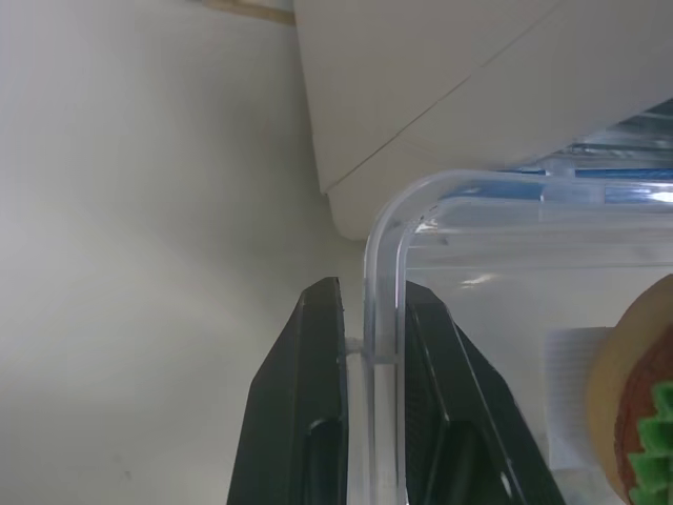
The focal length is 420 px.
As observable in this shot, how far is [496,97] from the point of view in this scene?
9.2 cm

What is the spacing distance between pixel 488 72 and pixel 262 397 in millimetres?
83

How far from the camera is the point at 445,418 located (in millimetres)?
59

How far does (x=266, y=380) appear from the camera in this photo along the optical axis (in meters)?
0.066

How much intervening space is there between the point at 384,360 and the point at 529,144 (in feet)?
0.180

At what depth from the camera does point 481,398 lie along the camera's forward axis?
0.062 metres

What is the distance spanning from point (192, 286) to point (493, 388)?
0.115m

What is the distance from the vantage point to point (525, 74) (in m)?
0.086

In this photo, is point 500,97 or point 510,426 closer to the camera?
point 510,426

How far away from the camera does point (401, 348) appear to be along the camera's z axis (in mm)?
81

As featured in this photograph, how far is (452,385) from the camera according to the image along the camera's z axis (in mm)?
63

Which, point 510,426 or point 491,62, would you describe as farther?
point 491,62

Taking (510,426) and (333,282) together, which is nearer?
(510,426)

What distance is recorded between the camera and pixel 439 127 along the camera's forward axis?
0.350ft

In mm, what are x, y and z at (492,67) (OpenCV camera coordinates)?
(35, -41, 91)

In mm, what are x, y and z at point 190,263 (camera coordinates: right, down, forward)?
(-53, 3, 152)

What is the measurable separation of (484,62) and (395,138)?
0.115ft

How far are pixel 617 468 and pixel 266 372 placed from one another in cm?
11.3

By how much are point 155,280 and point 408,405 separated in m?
0.108

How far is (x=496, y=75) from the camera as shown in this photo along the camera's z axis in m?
0.091

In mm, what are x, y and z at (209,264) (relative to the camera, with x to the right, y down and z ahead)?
(-47, 4, 154)
